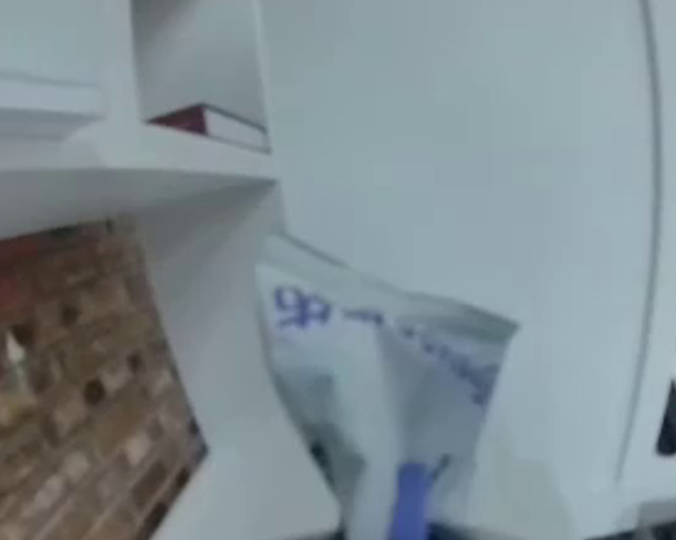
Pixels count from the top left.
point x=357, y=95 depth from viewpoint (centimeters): 73.7
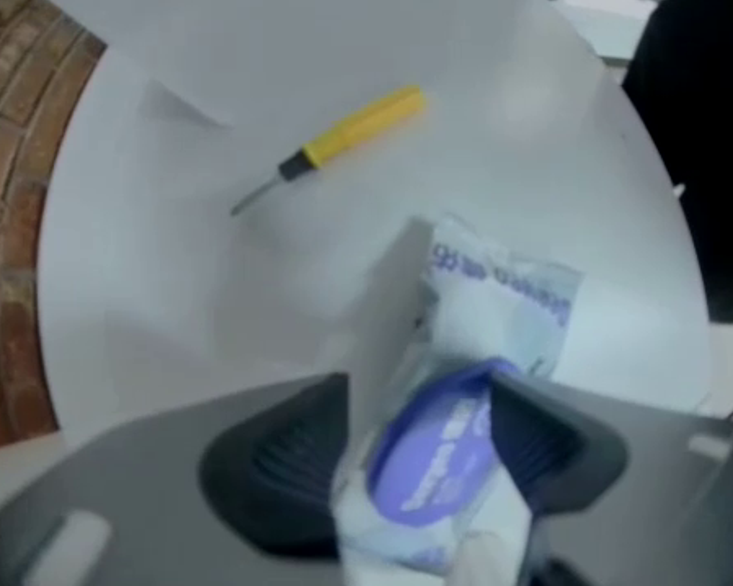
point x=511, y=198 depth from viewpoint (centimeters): 13.5
